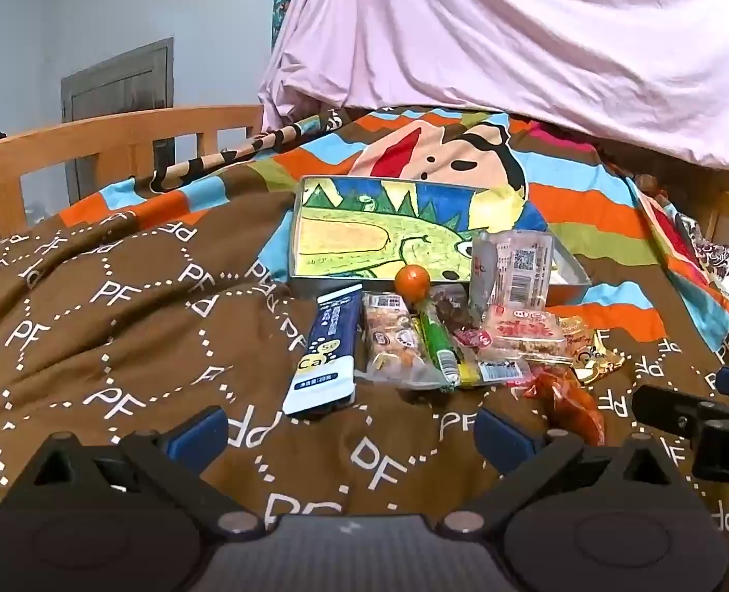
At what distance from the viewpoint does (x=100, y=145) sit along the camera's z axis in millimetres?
442

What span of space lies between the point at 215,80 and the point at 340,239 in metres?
1.164

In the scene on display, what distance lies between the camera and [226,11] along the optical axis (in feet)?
3.540

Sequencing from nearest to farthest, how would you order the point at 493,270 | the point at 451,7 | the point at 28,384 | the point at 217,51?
the point at 28,384
the point at 493,270
the point at 451,7
the point at 217,51

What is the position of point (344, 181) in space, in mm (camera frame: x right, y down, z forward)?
(-29, -174, 565)

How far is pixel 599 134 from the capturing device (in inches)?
25.53

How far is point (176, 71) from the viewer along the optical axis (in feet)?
4.033

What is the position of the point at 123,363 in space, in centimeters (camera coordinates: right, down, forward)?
(-16.2, 4.4, 22.1)

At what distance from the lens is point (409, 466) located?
199mm

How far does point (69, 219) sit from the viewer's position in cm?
35.6

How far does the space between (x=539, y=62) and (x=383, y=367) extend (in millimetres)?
809

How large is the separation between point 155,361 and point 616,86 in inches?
35.27

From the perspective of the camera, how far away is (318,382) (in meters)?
0.224

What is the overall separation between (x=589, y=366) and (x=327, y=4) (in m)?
1.053

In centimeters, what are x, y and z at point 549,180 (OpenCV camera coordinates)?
(33.1, -21.0, 61.3)

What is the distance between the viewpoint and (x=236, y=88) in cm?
120.3

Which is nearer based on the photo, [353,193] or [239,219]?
[239,219]

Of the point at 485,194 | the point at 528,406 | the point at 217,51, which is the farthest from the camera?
the point at 217,51

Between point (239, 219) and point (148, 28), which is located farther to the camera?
point (148, 28)

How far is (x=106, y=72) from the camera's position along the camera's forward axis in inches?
51.38

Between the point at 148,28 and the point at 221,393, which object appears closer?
the point at 221,393

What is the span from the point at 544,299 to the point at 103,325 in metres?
0.404

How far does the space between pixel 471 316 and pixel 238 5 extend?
1.427 meters
